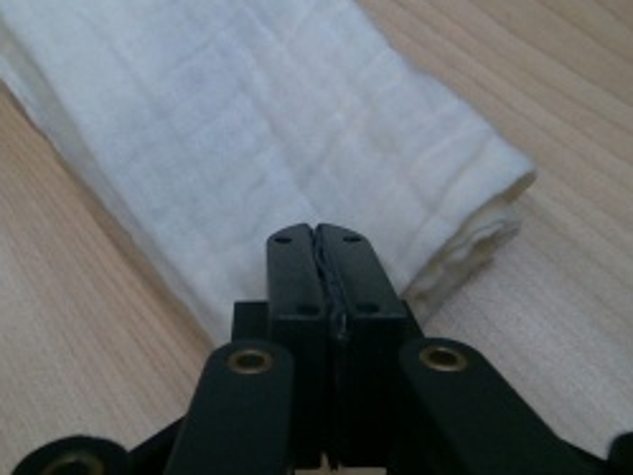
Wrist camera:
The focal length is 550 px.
Q: depth from camera for the point at (451,11)
A: 6.0 in.
Q: depth from camera for the point at (202,412)
A: 2.4 in.
Q: depth from camera for the point at (374,473)
A: 4.0 in.
Q: depth from camera for the point at (214,34)
A: 5.4 in.
Q: depth from camera for the point at (334,369)
A: 3.1 in.
